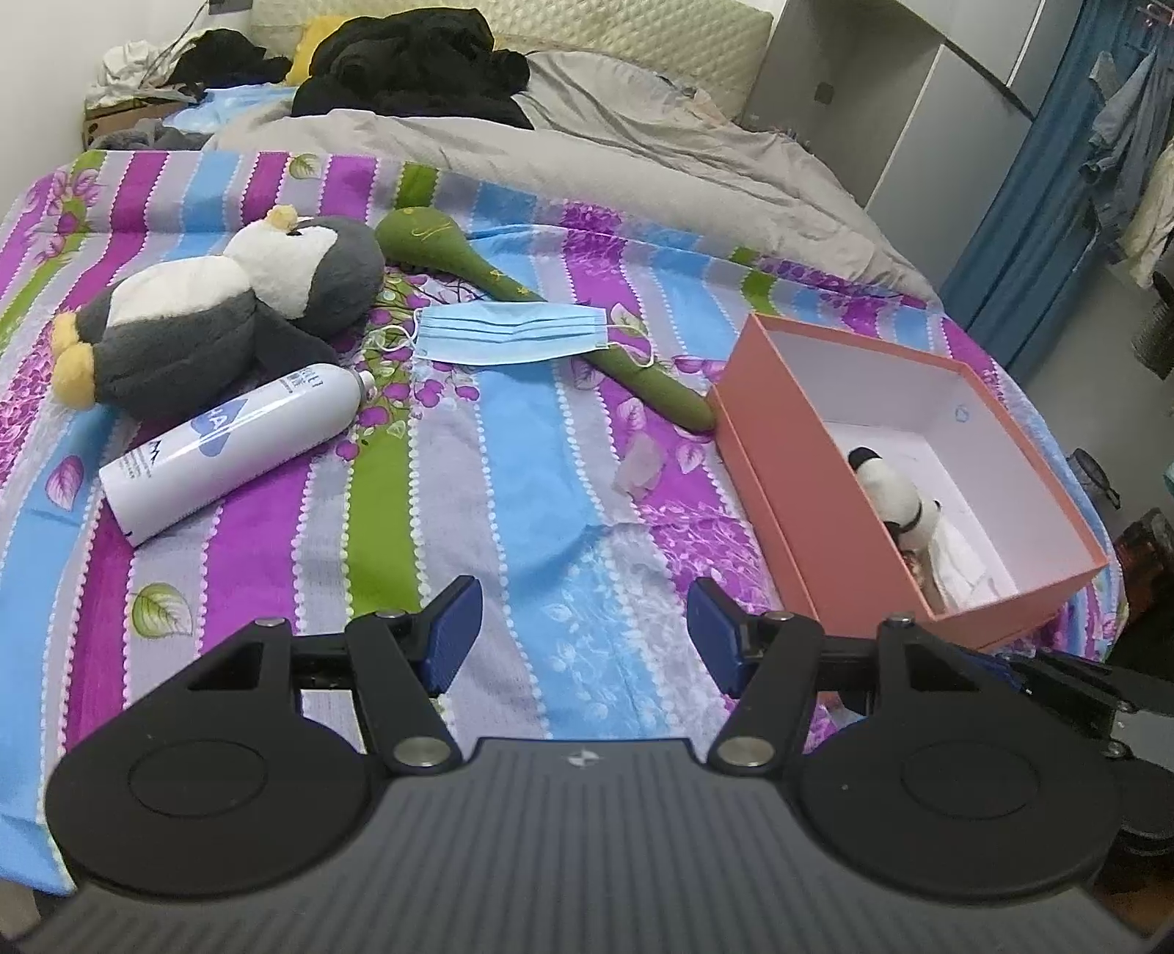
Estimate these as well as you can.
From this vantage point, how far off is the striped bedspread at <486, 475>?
around 42 cm

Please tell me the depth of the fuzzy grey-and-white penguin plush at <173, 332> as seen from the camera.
around 31 cm

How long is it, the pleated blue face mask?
around 18 cm

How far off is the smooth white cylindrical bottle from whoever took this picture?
around 34 cm

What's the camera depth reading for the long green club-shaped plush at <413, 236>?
around 57 cm

